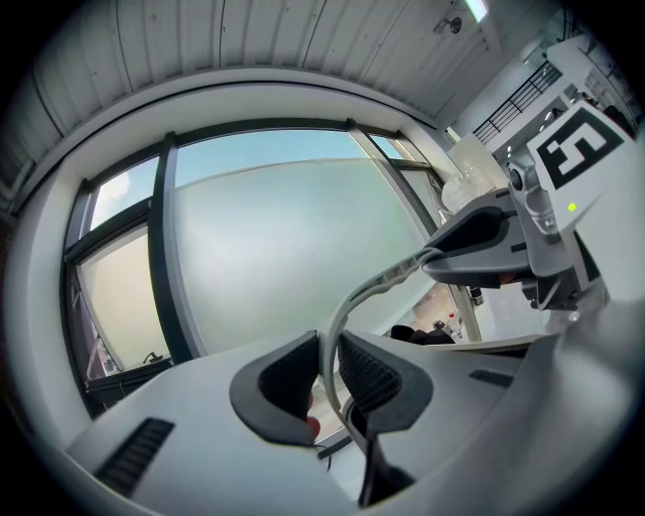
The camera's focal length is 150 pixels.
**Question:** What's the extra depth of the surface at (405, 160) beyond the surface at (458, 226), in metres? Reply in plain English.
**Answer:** The surface at (405, 160) is more remote from the camera than the surface at (458, 226) by 1.219m.

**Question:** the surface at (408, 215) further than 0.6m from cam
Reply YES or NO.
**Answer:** YES

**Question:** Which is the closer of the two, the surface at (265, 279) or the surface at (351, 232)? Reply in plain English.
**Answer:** In the comparison between the surface at (265, 279) and the surface at (351, 232), the closer to the camera is the surface at (265, 279).

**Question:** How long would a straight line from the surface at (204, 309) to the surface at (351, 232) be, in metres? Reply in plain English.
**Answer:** The surface at (204, 309) and the surface at (351, 232) are 0.873m apart.

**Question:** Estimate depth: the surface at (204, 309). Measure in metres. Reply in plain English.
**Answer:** Measured from the camera, the surface at (204, 309) is 0.552m away.

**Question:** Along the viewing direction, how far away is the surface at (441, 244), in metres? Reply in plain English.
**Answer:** The z-distance from the camera to the surface at (441, 244) is 0.139m.

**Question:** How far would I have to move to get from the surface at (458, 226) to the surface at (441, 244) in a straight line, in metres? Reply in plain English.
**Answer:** Between the surface at (458, 226) and the surface at (441, 244), the distance is 0.026m.

